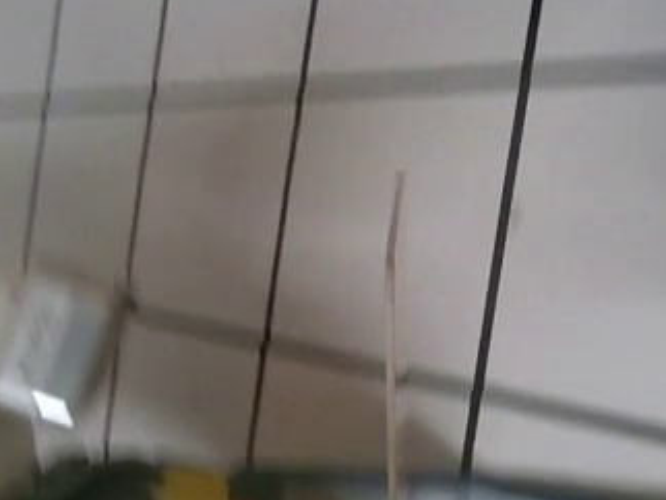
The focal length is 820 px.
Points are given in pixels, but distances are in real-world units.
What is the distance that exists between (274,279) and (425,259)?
73mm

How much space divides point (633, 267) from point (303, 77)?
6.18 inches

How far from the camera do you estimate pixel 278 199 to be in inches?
12.89

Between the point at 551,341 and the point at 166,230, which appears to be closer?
the point at 551,341

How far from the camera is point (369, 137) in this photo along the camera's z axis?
299mm

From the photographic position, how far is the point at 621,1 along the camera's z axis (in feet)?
0.785

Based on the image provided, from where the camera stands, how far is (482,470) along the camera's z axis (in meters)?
0.249

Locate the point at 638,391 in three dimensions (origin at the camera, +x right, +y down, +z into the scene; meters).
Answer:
(0.084, 0.039, 0.219)

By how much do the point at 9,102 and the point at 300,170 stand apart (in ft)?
0.827

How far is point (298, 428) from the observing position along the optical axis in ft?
0.997

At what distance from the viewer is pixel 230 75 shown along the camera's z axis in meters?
0.357

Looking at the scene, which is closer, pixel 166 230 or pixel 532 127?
pixel 532 127

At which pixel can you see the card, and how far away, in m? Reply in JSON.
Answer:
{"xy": [398, 366], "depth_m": 0.276}

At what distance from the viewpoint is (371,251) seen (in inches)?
11.47

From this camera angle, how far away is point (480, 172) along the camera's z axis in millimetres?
264

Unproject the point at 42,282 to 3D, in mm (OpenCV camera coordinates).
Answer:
(-78, 9, 224)

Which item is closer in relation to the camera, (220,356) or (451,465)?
(451,465)

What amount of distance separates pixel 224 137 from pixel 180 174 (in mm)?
31
